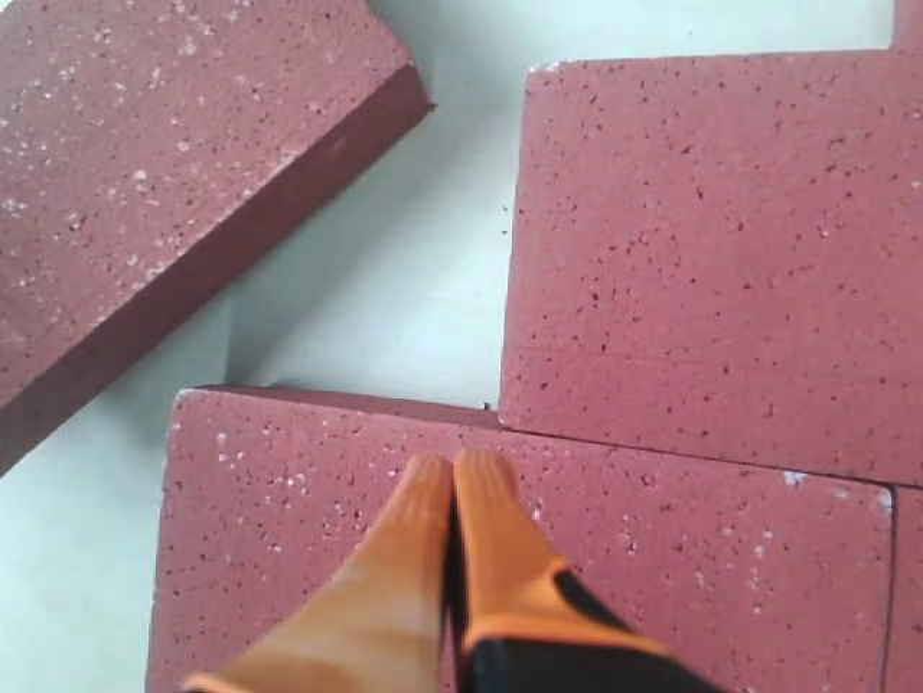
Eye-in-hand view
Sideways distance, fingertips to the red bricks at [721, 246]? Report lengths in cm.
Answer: 7.8 centimeters to the right
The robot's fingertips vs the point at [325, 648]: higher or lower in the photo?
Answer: higher
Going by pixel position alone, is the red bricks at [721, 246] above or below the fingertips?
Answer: above
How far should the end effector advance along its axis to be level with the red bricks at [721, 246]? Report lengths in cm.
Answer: 10.0 centimeters
